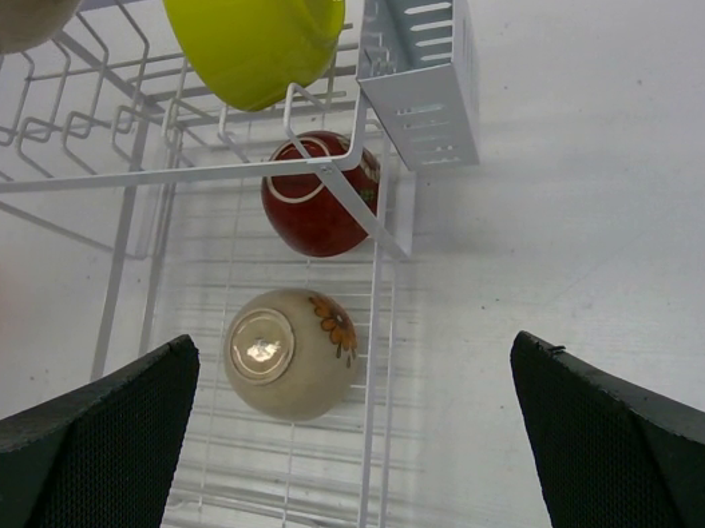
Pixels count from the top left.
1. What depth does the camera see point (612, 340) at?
424mm
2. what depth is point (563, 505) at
110mm
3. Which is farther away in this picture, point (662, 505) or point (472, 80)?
point (472, 80)
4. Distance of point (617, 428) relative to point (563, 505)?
33mm
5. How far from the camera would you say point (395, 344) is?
484mm
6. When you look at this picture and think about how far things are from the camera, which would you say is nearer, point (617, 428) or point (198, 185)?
point (617, 428)
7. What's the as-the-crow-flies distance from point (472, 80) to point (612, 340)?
243mm
